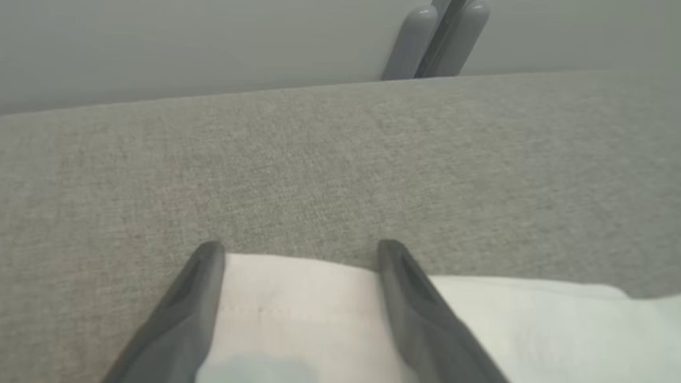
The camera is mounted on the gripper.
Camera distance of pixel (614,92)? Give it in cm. 18.7 centimeters.
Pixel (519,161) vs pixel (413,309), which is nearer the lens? Pixel (413,309).
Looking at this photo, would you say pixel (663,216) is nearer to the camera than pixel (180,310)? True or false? False.
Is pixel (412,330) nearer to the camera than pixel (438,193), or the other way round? Pixel (412,330).
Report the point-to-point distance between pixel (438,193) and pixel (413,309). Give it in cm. 5.4 centimeters.
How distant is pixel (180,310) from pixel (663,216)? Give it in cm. 16.2 centimeters.
